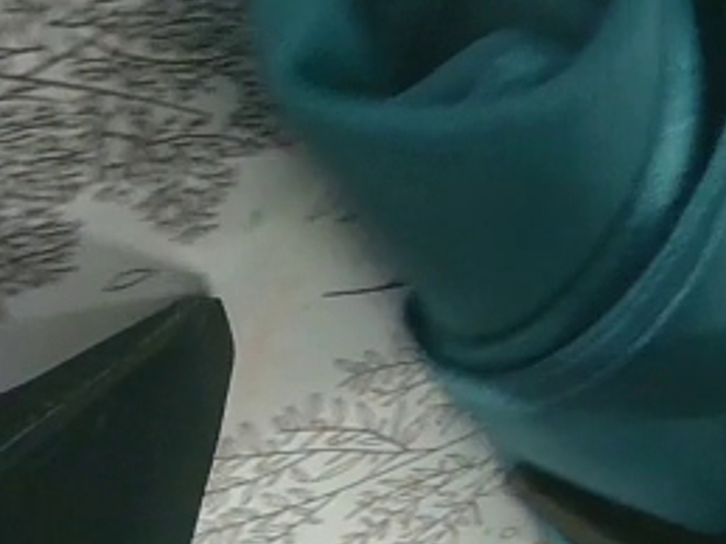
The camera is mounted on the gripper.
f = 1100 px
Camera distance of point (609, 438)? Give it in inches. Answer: About 6.2in
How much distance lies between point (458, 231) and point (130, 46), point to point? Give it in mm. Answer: About 42mm
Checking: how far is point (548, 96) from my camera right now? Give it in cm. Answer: About 11.3cm
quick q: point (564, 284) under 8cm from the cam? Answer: No
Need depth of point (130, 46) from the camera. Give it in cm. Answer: About 12.4cm
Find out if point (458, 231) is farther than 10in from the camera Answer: No
